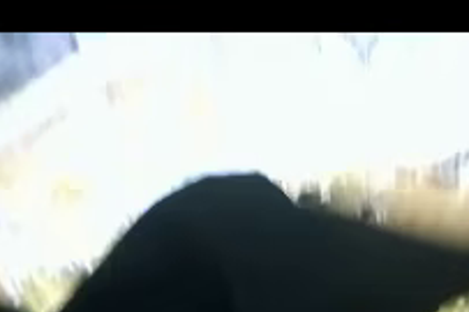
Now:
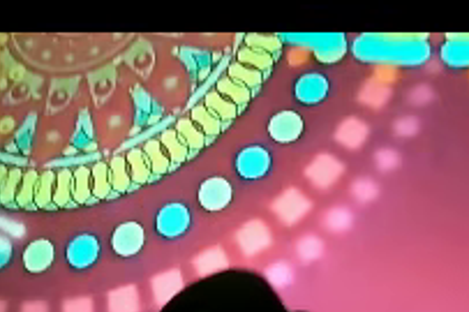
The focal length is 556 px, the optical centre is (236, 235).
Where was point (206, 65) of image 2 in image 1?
out of view
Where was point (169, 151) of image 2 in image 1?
out of view
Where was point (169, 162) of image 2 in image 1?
out of view
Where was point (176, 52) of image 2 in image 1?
out of view
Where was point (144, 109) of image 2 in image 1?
out of view
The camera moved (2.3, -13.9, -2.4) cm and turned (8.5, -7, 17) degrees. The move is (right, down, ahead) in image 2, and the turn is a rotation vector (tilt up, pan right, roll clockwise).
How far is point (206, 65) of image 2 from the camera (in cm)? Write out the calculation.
Same point in image 1: out of view, so can't triangulate
Depth ~ 38.7 cm
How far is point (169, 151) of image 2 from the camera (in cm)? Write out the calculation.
Same point in image 1: out of view, so can't triangulate
Depth ~ 37.3 cm
